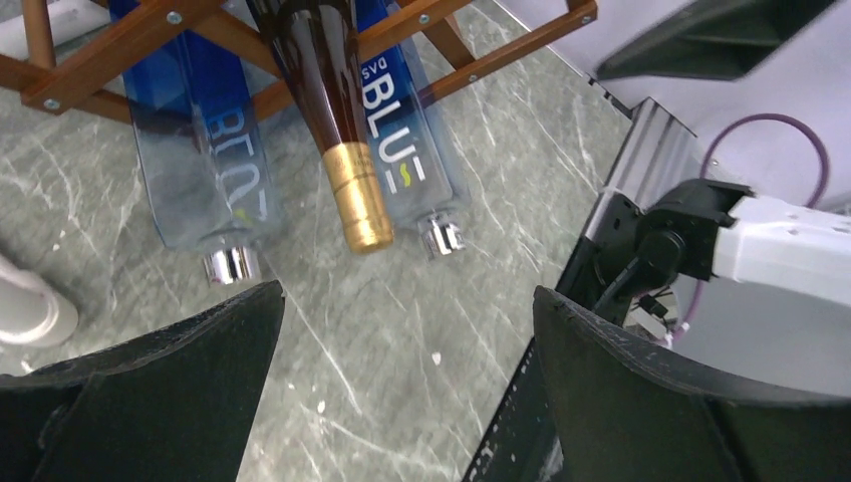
(1) left/right distance from the fingertips to the blue bottle at (202, 156)
(A) right 15.0 cm (B) left 15.0 cm
Solution: (B) left 15.0 cm
(2) left/right distance from the fingertips to the gold cap
(A) right 2.7 cm (B) left 2.7 cm
Solution: (B) left 2.7 cm
(3) left/right distance from the fingertips to the dark wine bottle at (308, 32)
(A) right 6.5 cm (B) left 6.5 cm
Solution: (B) left 6.5 cm
(4) How far back from the lens is the dark wine bottle at (308, 32)?
(A) 16.7 cm (B) 25.8 cm
Solution: (B) 25.8 cm
(5) Along the gripper's pointing direction, how far is the fingertip plane from the gold cap?
(A) 5.7 cm (B) 3.9 cm (C) 8.5 cm (D) 2.6 cm
Solution: (C) 8.5 cm
